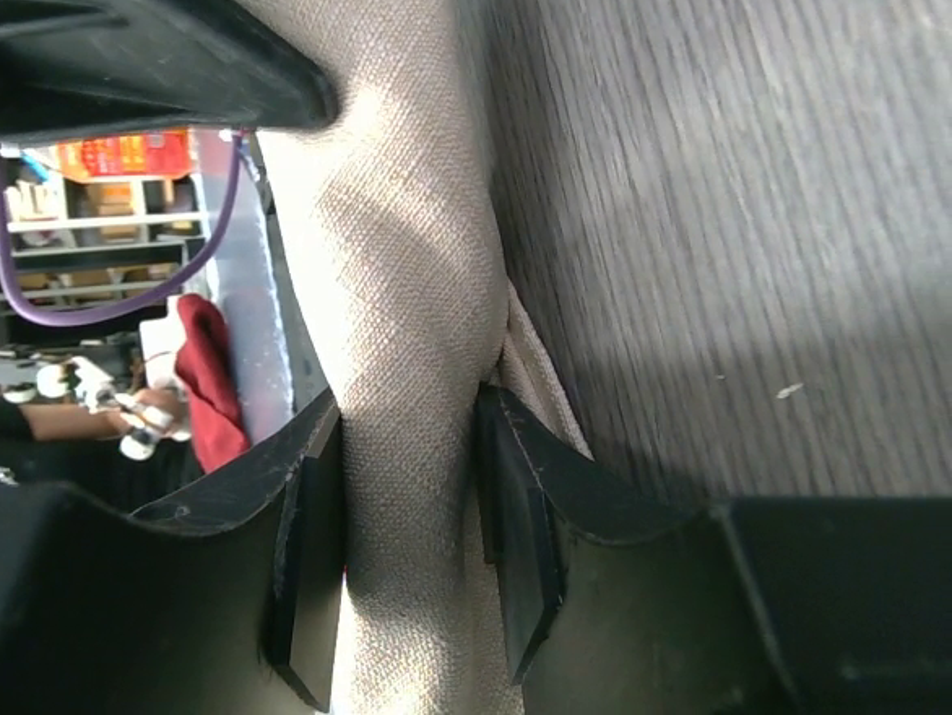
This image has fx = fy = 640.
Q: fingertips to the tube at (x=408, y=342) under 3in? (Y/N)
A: Y
